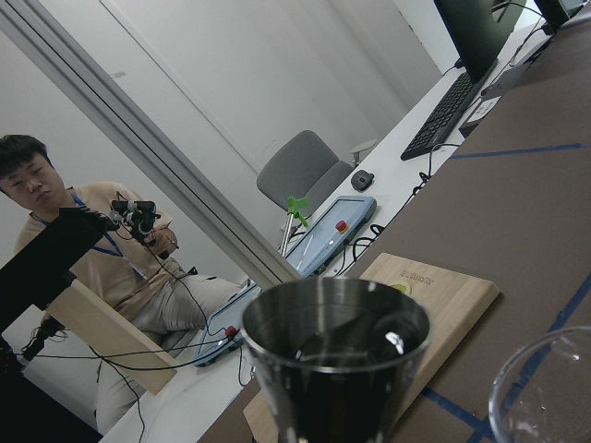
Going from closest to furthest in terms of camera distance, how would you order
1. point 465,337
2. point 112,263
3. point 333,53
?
point 465,337, point 112,263, point 333,53

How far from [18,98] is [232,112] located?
113.2 centimetres

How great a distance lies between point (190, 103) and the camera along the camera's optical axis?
8.324 feet

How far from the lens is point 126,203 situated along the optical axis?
50.52 inches

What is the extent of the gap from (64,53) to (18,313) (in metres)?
0.84

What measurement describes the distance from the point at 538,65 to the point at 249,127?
198.9 cm

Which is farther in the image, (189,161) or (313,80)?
(313,80)

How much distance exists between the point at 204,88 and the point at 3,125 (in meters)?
1.07

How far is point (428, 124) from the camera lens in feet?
4.32

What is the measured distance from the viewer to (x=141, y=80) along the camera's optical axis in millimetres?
2433

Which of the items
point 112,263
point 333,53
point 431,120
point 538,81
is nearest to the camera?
point 538,81

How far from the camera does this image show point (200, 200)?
65.3 centimetres

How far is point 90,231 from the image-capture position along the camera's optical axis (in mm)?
1177

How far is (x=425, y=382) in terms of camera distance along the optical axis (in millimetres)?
456

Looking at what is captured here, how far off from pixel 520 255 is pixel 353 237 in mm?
614

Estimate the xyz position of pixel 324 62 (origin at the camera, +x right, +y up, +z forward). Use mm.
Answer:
(188, 1065, 2827)

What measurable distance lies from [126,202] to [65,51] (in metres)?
0.76

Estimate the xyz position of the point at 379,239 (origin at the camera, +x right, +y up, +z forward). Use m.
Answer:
(0.152, -0.028, 0.777)

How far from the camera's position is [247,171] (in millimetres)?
2686

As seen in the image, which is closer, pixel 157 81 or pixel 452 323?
pixel 452 323

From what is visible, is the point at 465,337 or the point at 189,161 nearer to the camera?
the point at 465,337

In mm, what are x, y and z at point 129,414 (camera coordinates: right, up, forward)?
(-502, -577, 1294)

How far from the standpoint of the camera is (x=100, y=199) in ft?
5.58
